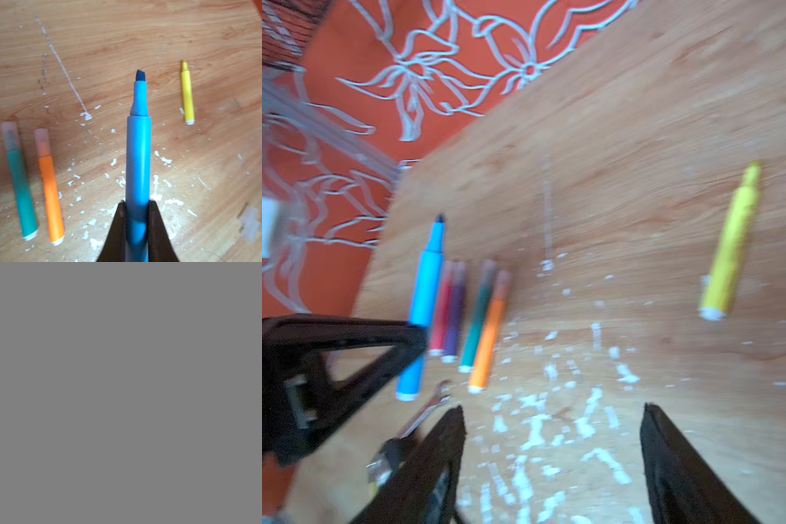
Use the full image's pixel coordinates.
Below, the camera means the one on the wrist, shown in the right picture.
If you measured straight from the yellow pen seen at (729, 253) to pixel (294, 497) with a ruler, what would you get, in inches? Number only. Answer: 30.2
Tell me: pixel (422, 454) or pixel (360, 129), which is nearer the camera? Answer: pixel (422, 454)
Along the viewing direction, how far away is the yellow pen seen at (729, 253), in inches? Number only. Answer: 7.8
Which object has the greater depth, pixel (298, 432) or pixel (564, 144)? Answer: pixel (564, 144)
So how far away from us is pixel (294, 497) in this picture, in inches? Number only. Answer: 22.4
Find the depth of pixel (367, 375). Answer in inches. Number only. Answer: 7.9
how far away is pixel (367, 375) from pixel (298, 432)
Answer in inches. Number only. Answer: 1.5
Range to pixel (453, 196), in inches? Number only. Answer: 22.6
